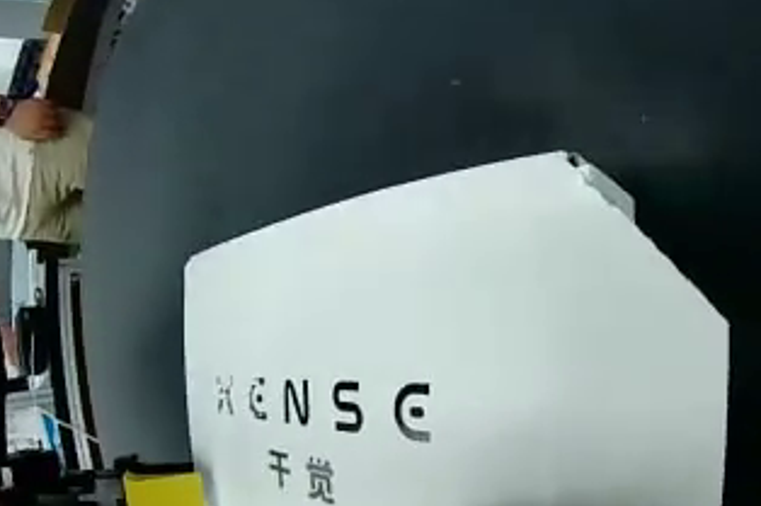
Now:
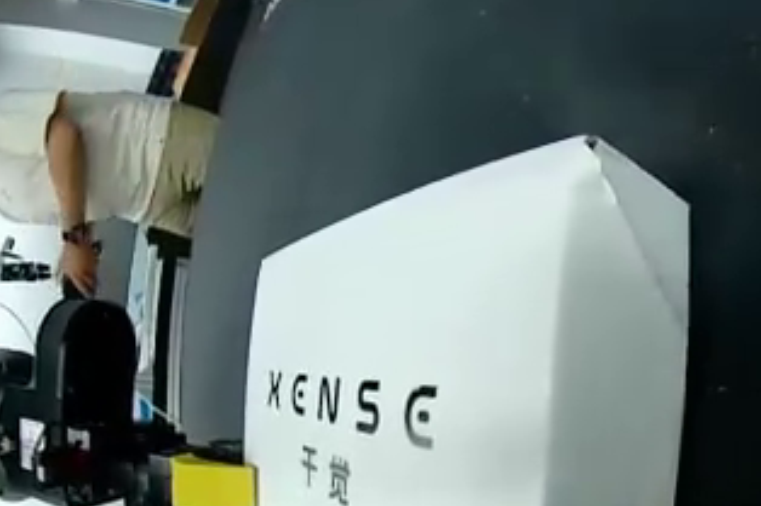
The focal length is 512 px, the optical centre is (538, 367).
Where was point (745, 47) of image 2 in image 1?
[676, 59]
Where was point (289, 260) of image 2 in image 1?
[221, 262]
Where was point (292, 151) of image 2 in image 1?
[190, 145]
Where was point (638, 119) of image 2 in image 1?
[576, 123]
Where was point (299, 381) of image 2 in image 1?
[256, 385]
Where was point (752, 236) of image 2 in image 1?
[688, 231]
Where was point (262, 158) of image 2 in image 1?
[155, 154]
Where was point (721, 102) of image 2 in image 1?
[654, 111]
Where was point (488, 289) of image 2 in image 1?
[478, 299]
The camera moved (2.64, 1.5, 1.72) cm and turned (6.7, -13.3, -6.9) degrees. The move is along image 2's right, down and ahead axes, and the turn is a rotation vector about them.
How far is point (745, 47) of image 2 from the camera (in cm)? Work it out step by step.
In image 1: (676, 59)
Lens distortion: too large to triangulate
Estimated depth ≈ 11.0 cm
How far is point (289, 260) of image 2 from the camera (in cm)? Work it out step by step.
In image 1: (221, 262)
Lens distortion: too large to triangulate
Estimated depth ≈ 19.4 cm
